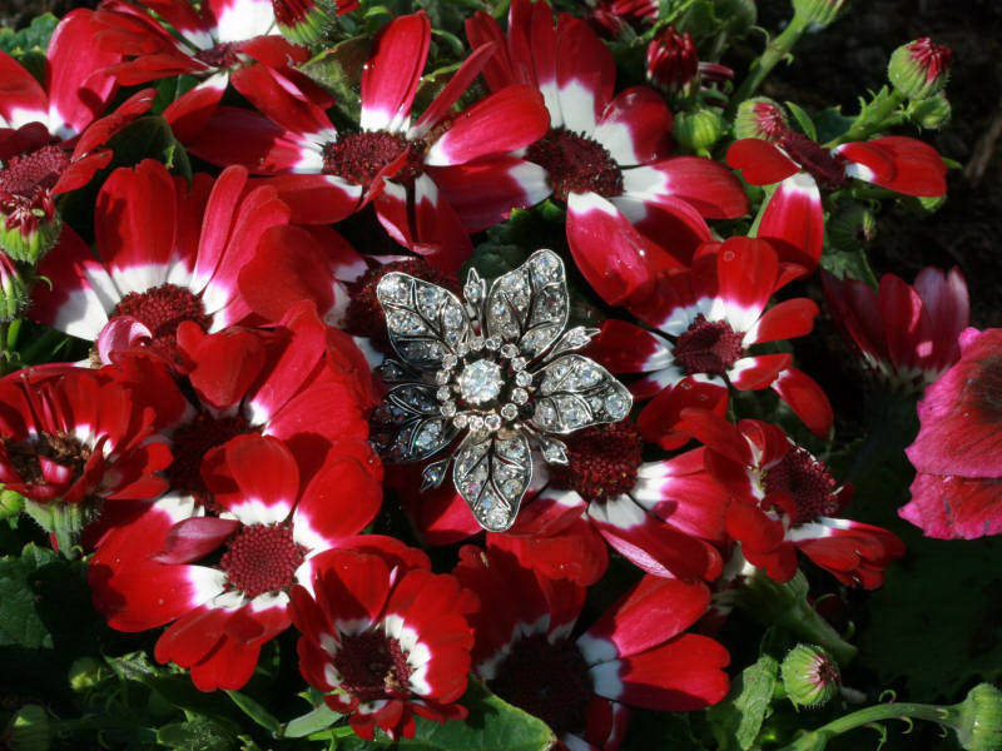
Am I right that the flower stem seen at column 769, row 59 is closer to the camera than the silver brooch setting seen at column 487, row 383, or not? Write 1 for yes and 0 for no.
0
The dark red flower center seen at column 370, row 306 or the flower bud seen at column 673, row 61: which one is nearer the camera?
The dark red flower center
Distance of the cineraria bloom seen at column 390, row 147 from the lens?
~23.9 cm
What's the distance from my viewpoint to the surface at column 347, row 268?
~22.6 cm
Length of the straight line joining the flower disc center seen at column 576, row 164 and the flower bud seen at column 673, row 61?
~2.4 cm
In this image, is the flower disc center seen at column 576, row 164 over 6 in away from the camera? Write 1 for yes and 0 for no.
1
